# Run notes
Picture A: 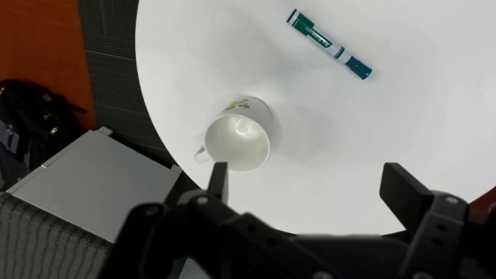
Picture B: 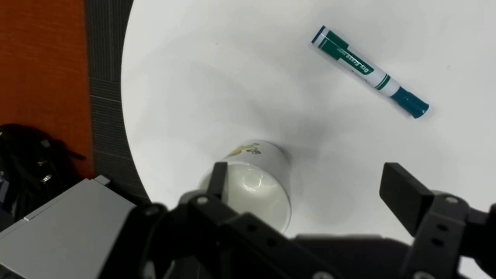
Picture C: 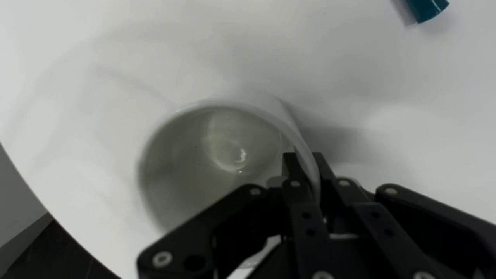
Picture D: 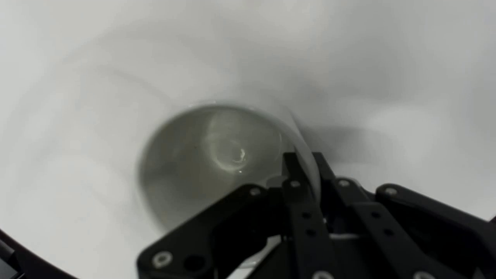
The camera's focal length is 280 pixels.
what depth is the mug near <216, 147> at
21.2 centimetres.
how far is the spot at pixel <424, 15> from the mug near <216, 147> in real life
16.5 centimetres.
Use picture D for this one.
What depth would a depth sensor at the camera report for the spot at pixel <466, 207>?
21.8 centimetres.
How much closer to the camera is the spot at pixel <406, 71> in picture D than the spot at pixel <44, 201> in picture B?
93.6 centimetres.
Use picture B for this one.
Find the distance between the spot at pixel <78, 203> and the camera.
109.1 centimetres.
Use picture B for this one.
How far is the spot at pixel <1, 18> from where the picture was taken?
112.1 centimetres.
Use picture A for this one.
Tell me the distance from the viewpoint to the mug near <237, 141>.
48.1 centimetres.
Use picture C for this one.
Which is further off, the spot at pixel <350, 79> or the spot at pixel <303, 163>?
The spot at pixel <350, 79>.
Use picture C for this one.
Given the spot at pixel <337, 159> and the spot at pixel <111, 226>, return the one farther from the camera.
The spot at pixel <111, 226>.
